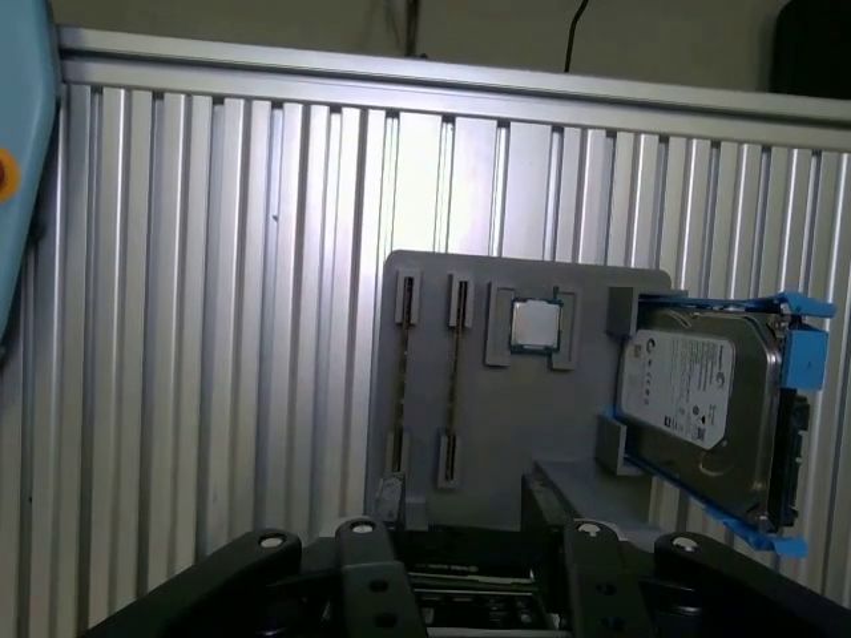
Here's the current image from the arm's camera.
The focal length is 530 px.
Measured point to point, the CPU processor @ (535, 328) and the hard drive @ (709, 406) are 121 millimetres apart.
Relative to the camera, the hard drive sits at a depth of 273 millimetres.
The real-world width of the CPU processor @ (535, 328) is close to 33 millimetres.
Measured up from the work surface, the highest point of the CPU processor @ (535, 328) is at 20 millimetres.
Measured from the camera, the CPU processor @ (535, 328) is 360 millimetres away.
